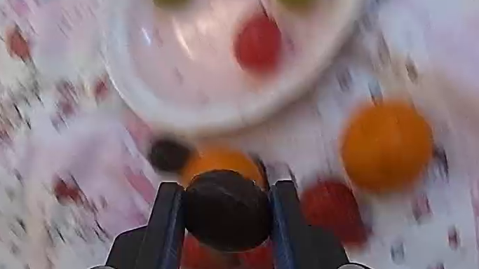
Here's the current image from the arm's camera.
(1) With the white plate at (172, 64) in the right hand and the red fruit at (257, 47) in the left, each pinched across its width, which hand has the smaller gap between its fingers, right arm or left arm?
1) right arm 2) left arm
Solution: 2
(2) Claim one: the white plate at (172, 64) is longer than the red fruit at (257, 47). Claim two: the white plate at (172, 64) is shorter than the red fruit at (257, 47). Which one can be rejected, claim one or claim two?
1) claim two 2) claim one
Solution: 1
